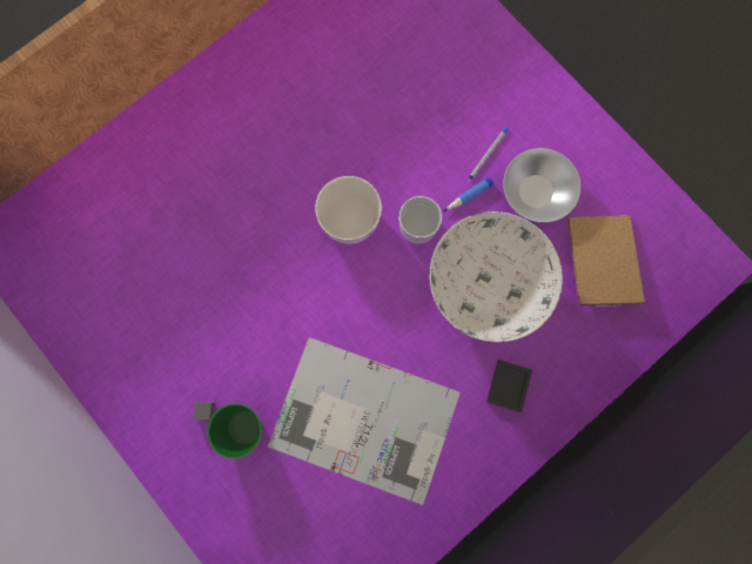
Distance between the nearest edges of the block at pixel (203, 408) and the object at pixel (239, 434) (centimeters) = 2.1
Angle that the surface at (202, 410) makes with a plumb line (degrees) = 90
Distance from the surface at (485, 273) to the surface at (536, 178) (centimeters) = 21.3
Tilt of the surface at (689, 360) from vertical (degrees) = 0
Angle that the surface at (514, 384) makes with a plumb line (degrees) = 90
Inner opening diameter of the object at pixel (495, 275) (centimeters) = 22.2
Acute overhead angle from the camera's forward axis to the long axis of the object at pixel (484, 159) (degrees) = 37
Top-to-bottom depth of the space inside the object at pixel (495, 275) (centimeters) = 11.1
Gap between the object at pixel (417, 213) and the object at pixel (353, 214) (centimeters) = 3.4
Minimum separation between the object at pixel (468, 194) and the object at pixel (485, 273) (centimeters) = 7.8
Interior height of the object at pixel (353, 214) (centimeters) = 8.2
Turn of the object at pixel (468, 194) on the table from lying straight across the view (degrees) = 33
